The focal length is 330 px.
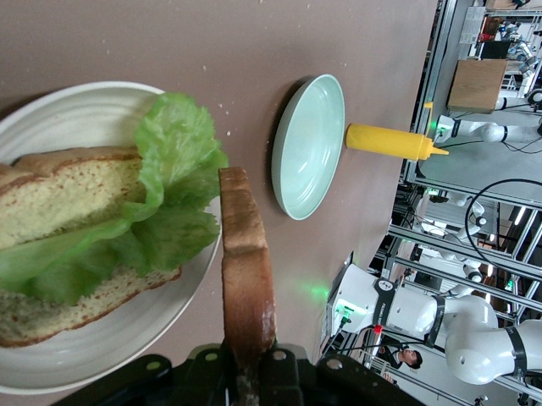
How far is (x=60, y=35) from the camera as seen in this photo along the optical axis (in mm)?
173

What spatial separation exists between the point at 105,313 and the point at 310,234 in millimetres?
431

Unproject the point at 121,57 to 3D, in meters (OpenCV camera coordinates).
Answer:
(-0.096, -0.094, 0.205)

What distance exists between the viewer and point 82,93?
0.549 feet

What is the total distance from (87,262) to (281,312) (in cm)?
44.8

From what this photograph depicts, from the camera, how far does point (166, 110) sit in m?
0.208

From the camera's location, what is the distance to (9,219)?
0.154 m

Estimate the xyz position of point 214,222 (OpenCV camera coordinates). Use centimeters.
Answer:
(-4.6, 1.3, 25.6)

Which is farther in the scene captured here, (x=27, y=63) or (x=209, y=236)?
(x=209, y=236)

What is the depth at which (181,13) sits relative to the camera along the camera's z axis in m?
0.235

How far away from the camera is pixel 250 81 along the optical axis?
1.070ft

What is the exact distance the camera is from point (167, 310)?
27.9cm

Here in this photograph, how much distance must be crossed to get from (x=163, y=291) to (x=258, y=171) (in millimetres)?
177

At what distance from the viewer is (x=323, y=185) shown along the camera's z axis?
536mm

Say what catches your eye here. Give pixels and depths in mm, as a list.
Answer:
- mint-green plate (306,146): 472 mm
- beige plate (102,355): 232 mm
- ruffled lettuce leaf (168,211): 230 mm

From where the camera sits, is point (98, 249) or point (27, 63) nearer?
point (27, 63)

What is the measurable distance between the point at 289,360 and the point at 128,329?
18.5 centimetres
